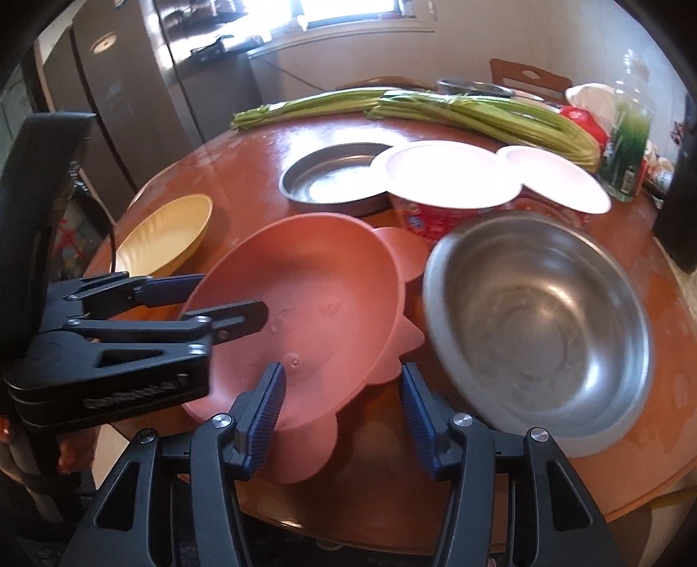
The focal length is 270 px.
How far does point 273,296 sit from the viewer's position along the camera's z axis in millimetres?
168

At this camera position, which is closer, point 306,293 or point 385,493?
point 385,493

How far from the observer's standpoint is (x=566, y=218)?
12.5 centimetres

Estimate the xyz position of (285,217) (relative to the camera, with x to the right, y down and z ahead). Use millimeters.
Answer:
(-55, -75, 239)

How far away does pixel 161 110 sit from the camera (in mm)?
603

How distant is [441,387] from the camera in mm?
124

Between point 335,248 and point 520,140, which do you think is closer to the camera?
point 335,248

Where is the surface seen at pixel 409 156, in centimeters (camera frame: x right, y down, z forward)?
(5.0, -10.7, 18.0)

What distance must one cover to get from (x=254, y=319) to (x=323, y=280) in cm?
4.9

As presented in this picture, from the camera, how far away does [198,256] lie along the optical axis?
229 millimetres

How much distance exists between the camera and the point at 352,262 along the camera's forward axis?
0.16 m

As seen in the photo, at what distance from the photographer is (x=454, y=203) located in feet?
0.42

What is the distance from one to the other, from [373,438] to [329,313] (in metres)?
0.07

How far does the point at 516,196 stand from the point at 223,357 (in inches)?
8.10

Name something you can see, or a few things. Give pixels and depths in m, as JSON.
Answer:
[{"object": "steel bowl", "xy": [540, 327], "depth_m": 0.127}, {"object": "pink dish", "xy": [314, 271], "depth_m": 0.167}]

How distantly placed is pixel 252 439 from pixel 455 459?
0.06 m

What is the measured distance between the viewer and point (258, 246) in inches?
6.71

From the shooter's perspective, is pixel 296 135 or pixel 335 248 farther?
pixel 296 135
